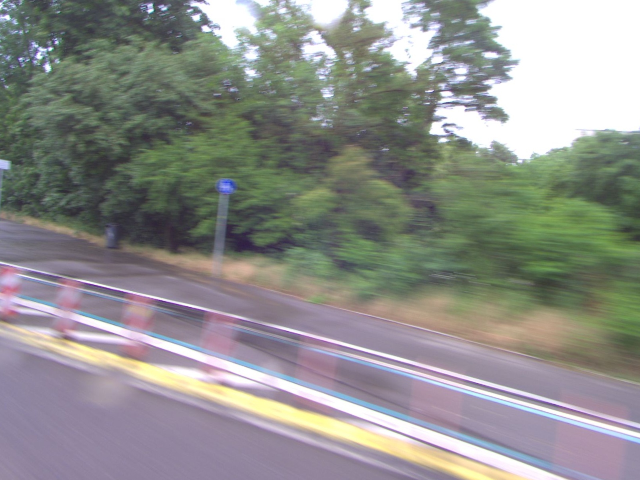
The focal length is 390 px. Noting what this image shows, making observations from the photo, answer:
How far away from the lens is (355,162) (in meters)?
9.82

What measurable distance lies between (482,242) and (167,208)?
398 inches

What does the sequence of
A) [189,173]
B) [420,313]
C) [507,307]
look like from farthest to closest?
[189,173]
[420,313]
[507,307]

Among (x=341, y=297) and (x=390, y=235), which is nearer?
(x=341, y=297)

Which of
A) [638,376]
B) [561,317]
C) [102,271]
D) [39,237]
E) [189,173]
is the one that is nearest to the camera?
[638,376]

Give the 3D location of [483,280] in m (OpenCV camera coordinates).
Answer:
(3.30, 0.79, 7.78)

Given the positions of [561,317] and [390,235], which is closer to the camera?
[561,317]

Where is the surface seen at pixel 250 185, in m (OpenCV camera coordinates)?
(-2.16, -1.65, 12.55)

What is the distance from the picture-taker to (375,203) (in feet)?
36.3

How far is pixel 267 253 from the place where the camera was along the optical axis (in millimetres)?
13903

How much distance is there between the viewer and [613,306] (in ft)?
19.7

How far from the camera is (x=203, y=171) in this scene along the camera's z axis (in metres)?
11.8

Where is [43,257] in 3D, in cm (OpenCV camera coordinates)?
(-786, 50, 1177)

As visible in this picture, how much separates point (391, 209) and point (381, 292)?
2716mm

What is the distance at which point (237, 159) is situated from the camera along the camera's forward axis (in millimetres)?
12610

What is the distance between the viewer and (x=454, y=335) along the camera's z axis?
7.14 metres

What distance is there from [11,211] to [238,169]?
106 feet

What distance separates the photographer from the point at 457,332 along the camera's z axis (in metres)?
7.16

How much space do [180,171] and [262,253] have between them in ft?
11.5

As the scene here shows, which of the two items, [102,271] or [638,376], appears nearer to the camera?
[638,376]

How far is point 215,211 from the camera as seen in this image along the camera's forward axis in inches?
504

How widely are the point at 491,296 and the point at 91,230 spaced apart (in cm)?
2118

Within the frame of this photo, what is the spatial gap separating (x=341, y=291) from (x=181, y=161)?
6613mm
